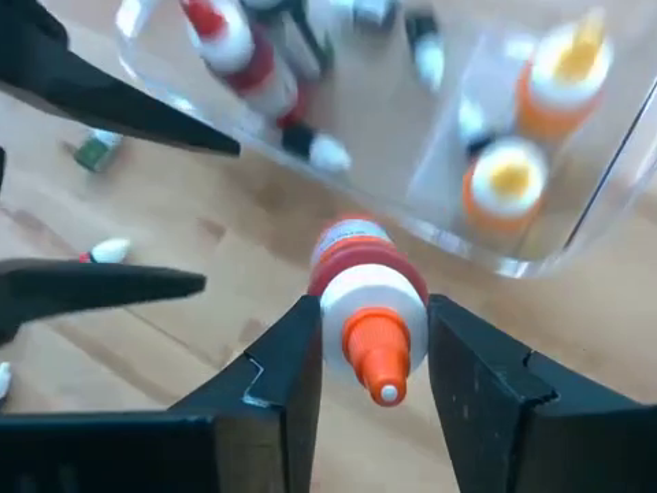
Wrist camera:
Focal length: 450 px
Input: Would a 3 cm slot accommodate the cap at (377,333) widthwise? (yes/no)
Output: yes
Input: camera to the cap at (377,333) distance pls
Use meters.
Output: 0.098 m
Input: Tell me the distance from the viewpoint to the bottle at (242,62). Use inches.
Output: 8.7 in
